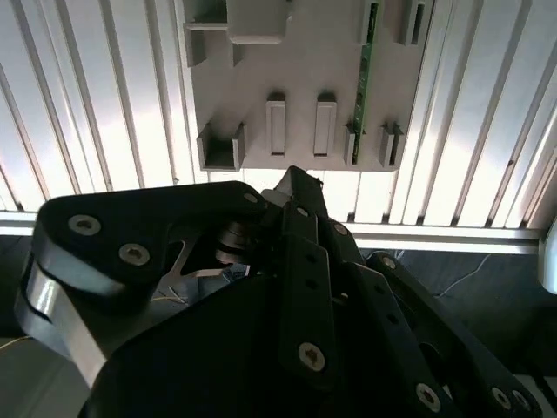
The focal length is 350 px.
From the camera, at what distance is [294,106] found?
329mm

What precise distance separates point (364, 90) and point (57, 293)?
0.282 metres

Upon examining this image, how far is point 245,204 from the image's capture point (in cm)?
11.3

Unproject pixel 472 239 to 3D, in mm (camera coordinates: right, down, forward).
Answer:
(234, 39, 410)

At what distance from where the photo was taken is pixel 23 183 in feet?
1.297

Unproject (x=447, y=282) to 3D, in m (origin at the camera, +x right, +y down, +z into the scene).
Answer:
(0.757, 0.339, 1.522)

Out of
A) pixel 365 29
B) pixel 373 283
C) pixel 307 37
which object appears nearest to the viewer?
pixel 373 283

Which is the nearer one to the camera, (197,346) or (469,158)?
(197,346)

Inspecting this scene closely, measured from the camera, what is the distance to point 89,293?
2.81 inches

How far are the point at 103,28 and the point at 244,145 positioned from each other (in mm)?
165

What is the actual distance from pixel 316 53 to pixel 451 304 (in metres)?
1.583

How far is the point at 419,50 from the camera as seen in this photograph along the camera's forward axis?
300 mm

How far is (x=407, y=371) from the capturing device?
0.071m

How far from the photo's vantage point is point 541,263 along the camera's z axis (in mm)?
382

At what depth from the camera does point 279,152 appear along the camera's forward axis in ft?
1.134

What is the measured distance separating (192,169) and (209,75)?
0.345 ft

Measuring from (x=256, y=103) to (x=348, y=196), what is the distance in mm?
145

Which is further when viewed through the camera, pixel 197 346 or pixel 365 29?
pixel 365 29

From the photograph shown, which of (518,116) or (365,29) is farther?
(518,116)

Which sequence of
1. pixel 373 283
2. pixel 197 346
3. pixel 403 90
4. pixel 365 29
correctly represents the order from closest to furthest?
pixel 197 346
pixel 373 283
pixel 365 29
pixel 403 90

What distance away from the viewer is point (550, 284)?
384mm

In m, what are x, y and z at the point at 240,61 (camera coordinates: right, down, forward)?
(-0.033, -0.131, 0.311)

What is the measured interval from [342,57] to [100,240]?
0.941ft
